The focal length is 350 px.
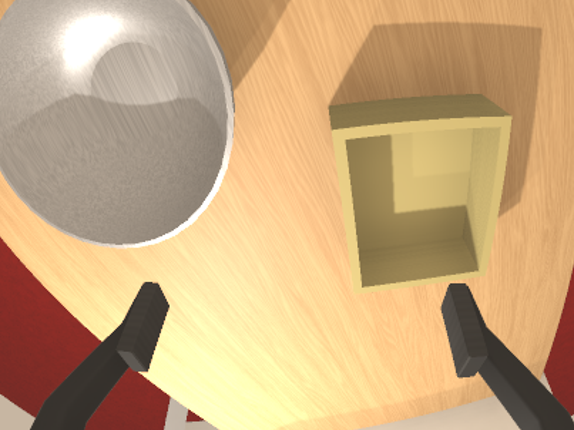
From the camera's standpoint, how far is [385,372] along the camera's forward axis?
396 millimetres

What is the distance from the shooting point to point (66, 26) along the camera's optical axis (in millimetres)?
168

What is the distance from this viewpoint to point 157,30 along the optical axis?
7.37 inches

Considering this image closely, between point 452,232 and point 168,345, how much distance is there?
12.94 inches

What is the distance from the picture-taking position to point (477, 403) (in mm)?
451

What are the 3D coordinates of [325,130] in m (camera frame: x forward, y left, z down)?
(0.228, -0.024, -0.056)

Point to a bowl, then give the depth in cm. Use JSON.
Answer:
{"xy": [108, 104], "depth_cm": 21.8}

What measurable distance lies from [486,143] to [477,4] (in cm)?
9.0

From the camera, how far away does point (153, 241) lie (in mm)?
204

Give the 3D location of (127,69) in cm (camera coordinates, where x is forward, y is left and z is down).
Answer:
(20.4, 10.6, -9.6)

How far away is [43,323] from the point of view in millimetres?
1861

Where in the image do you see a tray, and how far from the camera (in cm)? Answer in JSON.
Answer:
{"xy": [419, 187], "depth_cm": 24.4}

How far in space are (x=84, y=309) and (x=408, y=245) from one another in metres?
0.353

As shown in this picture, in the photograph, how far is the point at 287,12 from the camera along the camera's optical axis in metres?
0.186

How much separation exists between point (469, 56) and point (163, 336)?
395mm

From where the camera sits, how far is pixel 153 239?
204 millimetres
